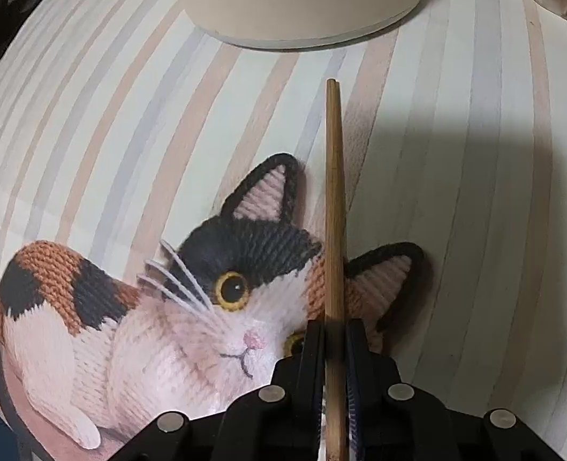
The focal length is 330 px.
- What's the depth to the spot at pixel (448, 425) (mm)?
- Close to 57 mm.
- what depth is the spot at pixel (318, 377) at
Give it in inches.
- Roughly 3.3 in.
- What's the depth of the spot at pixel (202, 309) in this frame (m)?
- Maybe 0.145 m.
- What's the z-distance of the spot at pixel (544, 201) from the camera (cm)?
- The depth is 13.1 cm.
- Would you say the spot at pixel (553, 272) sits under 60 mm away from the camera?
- no
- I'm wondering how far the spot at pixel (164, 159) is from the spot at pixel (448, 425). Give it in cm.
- It comes to 17.3 cm.
